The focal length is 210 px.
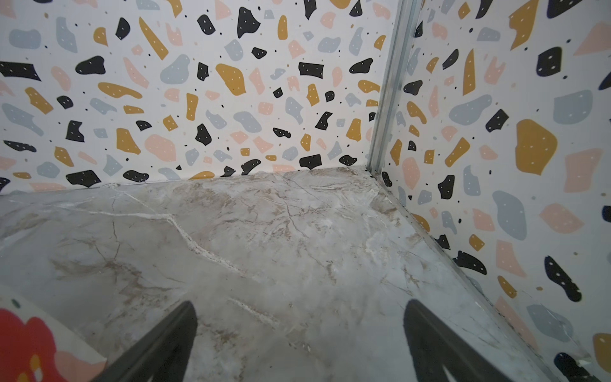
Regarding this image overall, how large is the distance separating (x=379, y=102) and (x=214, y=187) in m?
0.409

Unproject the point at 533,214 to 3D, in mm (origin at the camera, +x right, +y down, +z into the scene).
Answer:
(279, 27, 255)

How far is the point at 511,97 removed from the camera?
0.270 metres

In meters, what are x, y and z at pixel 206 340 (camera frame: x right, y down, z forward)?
(-0.098, 0.145, 0.219)

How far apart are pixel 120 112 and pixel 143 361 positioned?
0.497m

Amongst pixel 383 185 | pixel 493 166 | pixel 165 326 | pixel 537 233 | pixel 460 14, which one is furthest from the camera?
pixel 383 185

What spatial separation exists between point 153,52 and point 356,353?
520mm

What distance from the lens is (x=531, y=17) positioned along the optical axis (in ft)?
0.810

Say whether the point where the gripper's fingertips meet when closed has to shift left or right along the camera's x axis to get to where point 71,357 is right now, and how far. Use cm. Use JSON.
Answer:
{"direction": "left", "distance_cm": 17.9}

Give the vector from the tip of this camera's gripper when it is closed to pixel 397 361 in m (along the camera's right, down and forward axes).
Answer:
(0.096, 0.107, 0.115)

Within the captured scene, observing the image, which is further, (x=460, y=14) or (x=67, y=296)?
(x=460, y=14)

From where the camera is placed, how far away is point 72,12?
1.085 feet

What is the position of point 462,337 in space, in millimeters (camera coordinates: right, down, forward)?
(173, 148, 227)

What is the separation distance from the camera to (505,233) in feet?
0.936

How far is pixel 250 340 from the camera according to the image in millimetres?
220

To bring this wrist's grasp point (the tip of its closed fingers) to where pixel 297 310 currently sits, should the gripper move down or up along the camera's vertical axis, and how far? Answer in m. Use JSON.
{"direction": "down", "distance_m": 0.080}

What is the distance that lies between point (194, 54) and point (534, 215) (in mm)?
555

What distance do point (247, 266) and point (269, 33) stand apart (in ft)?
1.248

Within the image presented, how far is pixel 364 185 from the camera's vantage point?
0.462 meters

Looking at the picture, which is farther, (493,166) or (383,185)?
(383,185)

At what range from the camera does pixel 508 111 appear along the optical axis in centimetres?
27.5

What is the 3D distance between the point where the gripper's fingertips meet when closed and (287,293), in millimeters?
181

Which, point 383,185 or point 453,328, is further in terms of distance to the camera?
point 383,185

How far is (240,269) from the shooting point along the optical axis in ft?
0.942

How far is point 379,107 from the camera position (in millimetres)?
495

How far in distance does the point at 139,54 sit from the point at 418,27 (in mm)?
509

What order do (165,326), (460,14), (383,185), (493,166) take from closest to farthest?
(165,326) < (493,166) < (460,14) < (383,185)
